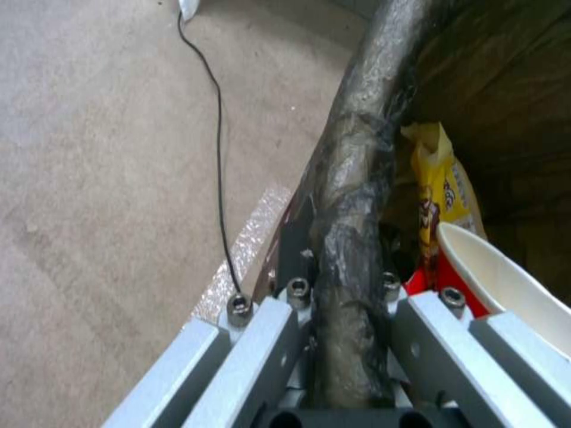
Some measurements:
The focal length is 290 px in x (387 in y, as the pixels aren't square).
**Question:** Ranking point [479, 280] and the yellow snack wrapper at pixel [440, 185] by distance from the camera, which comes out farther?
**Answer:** The yellow snack wrapper at pixel [440, 185]

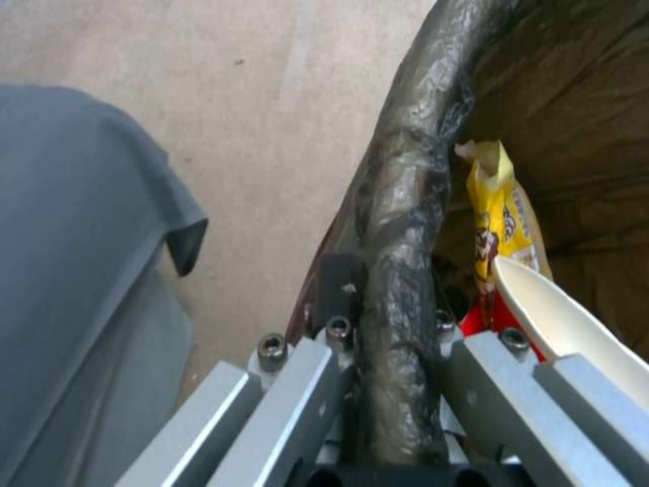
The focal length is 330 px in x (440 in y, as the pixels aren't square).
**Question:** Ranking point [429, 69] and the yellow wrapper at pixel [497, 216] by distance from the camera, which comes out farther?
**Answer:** The yellow wrapper at pixel [497, 216]

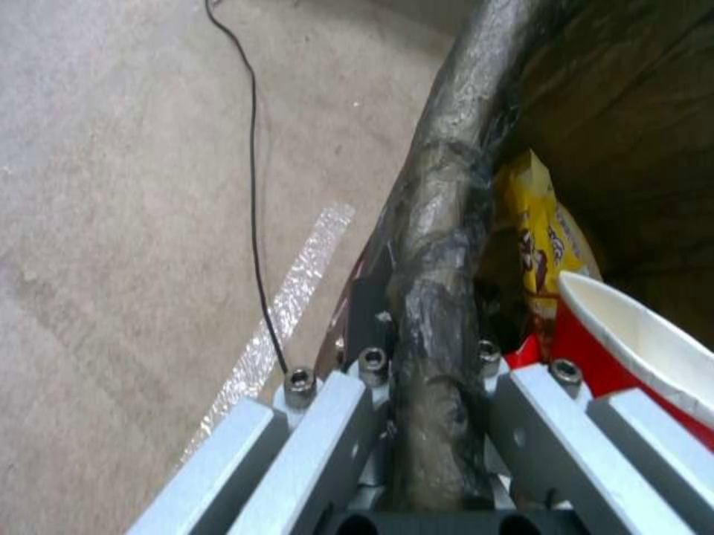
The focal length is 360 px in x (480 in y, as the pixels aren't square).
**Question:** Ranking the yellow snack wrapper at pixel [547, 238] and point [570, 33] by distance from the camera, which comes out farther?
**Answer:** The yellow snack wrapper at pixel [547, 238]

